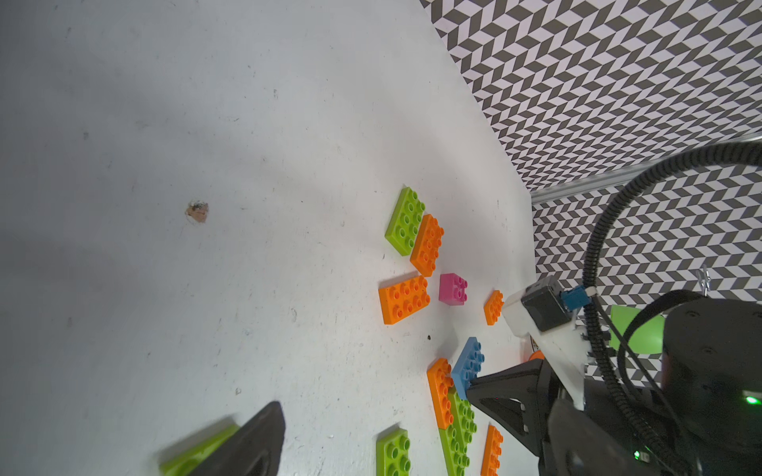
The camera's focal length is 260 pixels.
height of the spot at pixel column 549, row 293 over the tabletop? 13.1 cm
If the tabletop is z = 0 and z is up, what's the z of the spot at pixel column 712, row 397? 21.0 cm
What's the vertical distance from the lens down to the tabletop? 17.1 cm
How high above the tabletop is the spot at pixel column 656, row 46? 26.7 cm
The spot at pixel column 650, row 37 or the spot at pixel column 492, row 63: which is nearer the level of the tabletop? The spot at pixel column 492, row 63
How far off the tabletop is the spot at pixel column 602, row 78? 19.6 cm
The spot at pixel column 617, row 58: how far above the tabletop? 21.7 cm
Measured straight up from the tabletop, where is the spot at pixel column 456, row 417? 1.5 cm
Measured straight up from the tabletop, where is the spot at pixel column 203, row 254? 0.0 cm
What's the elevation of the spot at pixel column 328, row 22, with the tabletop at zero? 0.0 cm
